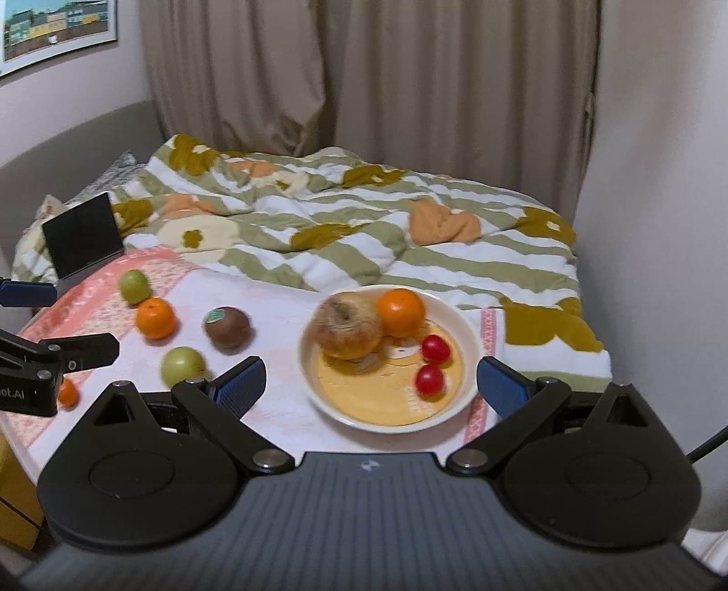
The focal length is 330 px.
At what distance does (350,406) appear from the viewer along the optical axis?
319 mm

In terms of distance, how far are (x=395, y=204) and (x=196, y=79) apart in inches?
49.92

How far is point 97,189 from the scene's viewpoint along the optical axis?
109.0cm

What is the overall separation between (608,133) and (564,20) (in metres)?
0.492

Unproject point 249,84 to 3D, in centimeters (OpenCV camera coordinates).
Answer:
(-53.0, -87.2, 126.9)

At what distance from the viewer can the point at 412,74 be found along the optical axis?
1196 millimetres

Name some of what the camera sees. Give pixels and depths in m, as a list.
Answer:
- cream bowl (314, 382): 0.330 m
- dark tablet (84, 234): 0.819 m
- pale green apple (182, 366): 0.300 m
- striped floral duvet (364, 227): 0.878 m

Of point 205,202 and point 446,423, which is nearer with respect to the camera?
point 446,423

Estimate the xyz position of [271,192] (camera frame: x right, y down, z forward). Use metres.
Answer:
(-0.317, -0.288, 1.062)

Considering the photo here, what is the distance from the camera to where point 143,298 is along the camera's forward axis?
43.2cm

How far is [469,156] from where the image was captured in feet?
4.414

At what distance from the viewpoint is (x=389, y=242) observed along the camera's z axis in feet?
2.801

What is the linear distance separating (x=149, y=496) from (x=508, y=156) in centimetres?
150.9

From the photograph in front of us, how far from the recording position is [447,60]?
1.105 m

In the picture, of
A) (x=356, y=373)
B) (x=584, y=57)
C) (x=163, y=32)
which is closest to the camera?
(x=356, y=373)

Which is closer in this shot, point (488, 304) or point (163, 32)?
point (488, 304)

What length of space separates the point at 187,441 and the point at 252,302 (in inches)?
16.08

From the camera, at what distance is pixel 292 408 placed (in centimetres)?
32.0
